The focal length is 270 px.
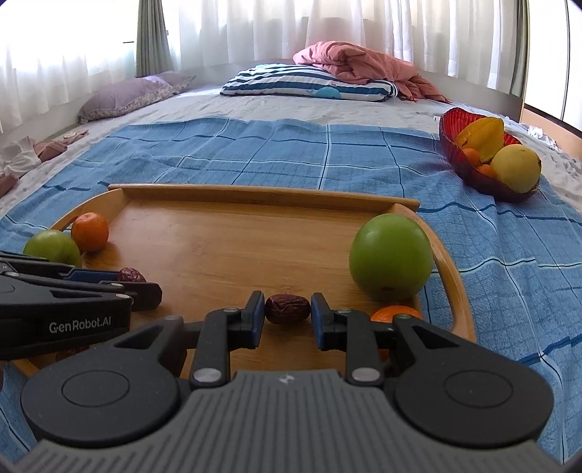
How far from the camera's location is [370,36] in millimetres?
1197

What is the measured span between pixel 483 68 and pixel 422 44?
428mm

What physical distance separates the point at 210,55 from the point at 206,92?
0.411 m

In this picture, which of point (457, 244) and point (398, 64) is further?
point (398, 64)

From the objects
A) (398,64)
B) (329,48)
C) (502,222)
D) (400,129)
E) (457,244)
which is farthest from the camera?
(398,64)

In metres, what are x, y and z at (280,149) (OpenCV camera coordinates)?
(-0.011, -0.133, 0.427)

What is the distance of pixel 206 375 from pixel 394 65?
133.3 centimetres

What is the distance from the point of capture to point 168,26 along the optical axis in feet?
4.040

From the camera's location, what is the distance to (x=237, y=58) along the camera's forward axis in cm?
137.3

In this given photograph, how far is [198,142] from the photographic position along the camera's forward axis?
46.5 cm

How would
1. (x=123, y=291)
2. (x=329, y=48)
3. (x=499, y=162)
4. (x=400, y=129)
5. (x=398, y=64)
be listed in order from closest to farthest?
(x=123, y=291), (x=499, y=162), (x=400, y=129), (x=329, y=48), (x=398, y=64)

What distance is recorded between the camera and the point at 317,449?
0.116 ft

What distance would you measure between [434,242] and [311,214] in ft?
0.408

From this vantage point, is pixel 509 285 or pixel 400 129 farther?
pixel 400 129

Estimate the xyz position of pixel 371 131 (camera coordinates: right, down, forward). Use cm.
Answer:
(16.9, -20.1, 49.9)

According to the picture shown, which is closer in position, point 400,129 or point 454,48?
point 400,129

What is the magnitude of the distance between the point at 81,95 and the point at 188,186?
51.67 inches

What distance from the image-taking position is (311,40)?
124.9 centimetres

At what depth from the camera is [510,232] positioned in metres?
0.245

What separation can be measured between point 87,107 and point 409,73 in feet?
5.348

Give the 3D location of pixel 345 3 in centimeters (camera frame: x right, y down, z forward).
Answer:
(32.6, -128.6, 109.3)

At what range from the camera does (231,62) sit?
4.562ft

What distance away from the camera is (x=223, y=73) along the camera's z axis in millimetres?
1442
